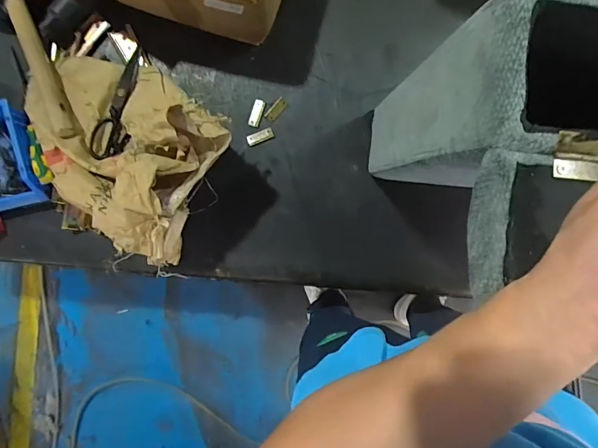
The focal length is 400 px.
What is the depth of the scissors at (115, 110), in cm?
70.7
